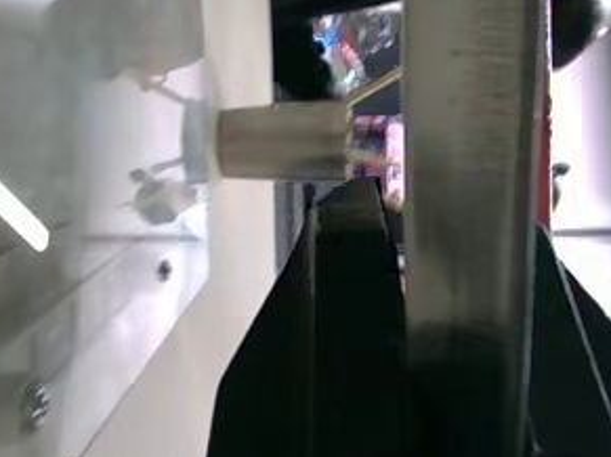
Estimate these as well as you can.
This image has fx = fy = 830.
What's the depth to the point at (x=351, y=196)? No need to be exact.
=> I'd estimate 0.09 metres.
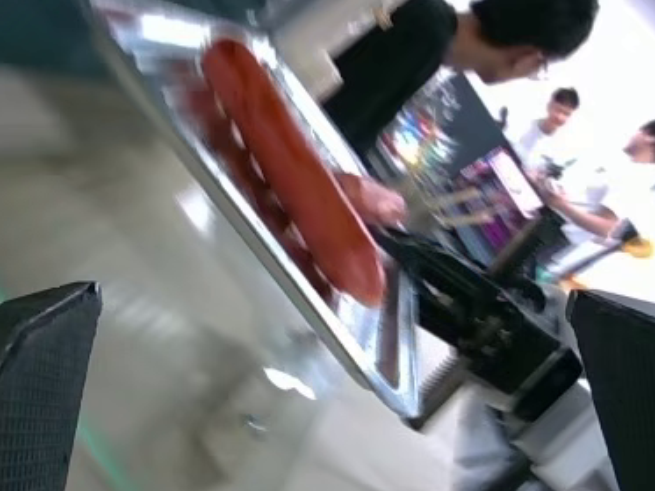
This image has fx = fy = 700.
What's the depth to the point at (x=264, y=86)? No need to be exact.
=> I'd estimate 0.25 metres.
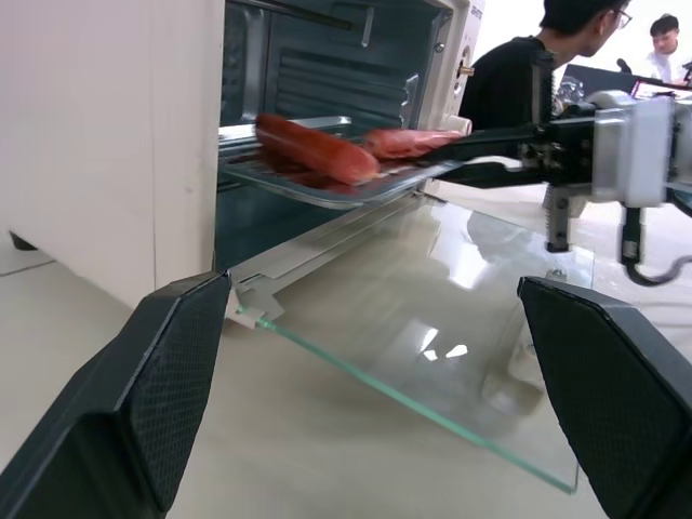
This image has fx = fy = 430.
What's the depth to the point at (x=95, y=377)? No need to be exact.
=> I'd estimate 0.06 metres.
